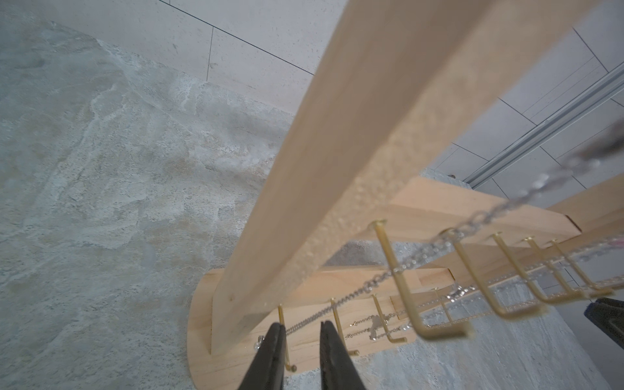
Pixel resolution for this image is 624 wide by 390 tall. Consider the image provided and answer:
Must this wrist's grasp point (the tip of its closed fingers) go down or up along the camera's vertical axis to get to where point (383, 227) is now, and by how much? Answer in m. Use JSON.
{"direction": "up", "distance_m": 0.043}

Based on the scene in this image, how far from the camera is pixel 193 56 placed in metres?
0.36

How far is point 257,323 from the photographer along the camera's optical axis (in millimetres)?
107

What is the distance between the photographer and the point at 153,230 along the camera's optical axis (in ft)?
0.65

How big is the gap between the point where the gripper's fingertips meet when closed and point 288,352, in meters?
0.12

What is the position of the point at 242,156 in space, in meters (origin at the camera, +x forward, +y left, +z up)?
(0.296, 0.082, 0.060)

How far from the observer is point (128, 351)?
15.0 centimetres

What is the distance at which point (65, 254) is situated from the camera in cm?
16.3

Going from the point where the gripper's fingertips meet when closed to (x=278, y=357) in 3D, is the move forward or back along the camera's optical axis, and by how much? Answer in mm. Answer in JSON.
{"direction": "back", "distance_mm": 22}

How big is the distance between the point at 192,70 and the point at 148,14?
0.08m

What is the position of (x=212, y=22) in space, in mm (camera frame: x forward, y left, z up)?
(333, 139, 260)

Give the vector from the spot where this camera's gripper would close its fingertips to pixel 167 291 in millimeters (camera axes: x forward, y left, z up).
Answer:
(83, 111, -16)

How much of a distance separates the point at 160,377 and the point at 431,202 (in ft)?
0.64

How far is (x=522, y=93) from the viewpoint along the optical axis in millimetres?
491

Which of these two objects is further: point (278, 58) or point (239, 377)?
point (278, 58)

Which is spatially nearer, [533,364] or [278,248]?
[278,248]

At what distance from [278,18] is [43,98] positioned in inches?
12.15

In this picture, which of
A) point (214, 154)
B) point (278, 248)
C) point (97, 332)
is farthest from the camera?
point (214, 154)

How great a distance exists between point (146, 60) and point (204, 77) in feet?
0.25

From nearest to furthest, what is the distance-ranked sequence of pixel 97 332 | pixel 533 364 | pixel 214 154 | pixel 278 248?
pixel 278 248 < pixel 97 332 < pixel 214 154 < pixel 533 364

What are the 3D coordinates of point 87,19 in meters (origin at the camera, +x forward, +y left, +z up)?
(0.302, 0.297, 0.240)

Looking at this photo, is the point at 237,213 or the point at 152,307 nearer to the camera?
the point at 152,307

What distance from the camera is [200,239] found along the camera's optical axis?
0.21 meters

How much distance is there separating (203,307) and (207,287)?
0.01 meters

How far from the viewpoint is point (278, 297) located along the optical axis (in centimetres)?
8.3

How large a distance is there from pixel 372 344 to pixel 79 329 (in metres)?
0.24

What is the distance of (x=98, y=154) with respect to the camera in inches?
8.47
